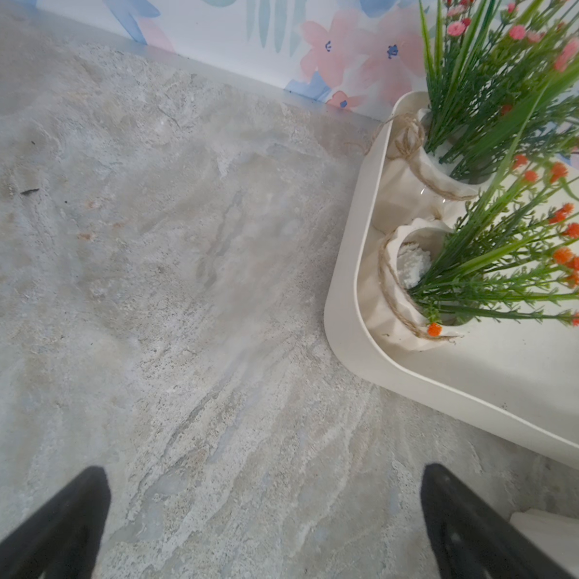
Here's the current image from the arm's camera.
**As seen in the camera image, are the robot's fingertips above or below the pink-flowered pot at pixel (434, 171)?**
below

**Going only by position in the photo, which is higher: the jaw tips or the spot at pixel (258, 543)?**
the jaw tips

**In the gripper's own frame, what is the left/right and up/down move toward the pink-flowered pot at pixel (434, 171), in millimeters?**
right 135 mm, up 53 mm

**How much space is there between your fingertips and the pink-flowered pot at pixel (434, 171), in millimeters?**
255 mm

